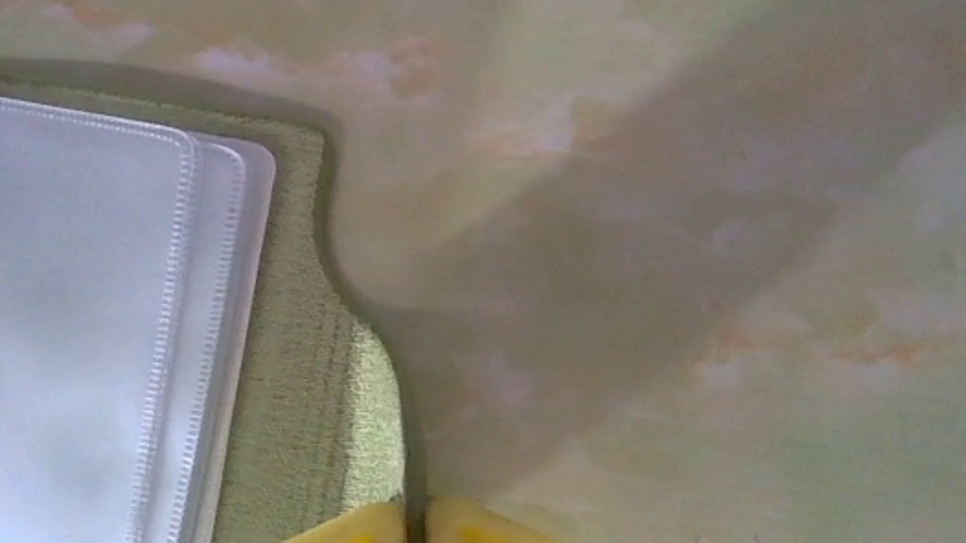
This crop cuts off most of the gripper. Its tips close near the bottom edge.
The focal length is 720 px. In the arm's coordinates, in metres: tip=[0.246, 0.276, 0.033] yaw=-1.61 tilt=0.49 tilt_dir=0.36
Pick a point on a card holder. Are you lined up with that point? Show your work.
Card holder: at (32, 273)
Spot straight below the gripper: (443, 487)
Gap right in the image ≈ -0.067 m
Gap up in the image ≈ 0.035 m
Image right, in the arm's axes = (cos(yaw), sin(yaw)) = (cos(-1.61), sin(-1.61)) = (-0.039, -0.999)
Image up, in the arm's axes = (-sin(yaw), cos(yaw)) = (0.999, -0.039)
Move = gap right × image right + gap up × image up = -0.067 × (-0.039, -0.999) + 0.035 × (0.999, -0.039) = (0.038, 0.066) m
New position = tip + move = (0.246, 0.276) + (0.038, 0.066) = (0.284, 0.342) m
Length of the move = √(0.038² + 0.066²) = 0.076 m
Lined up (within 0.02 m)? 0.076 ≥ 0.02, so no
